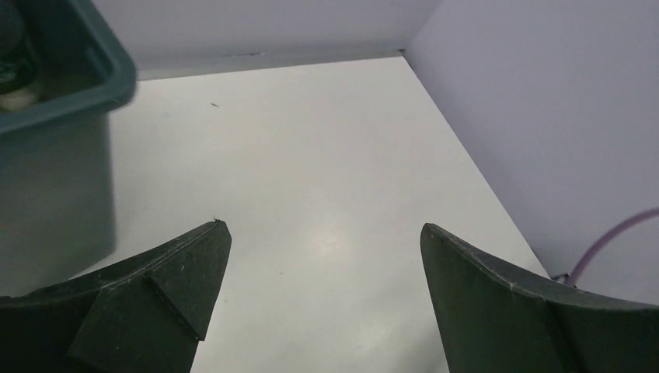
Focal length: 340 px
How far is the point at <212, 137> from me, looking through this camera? 57.9 cm.
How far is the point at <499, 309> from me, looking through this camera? 7.6 cm.
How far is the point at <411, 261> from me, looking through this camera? 64.4 cm.
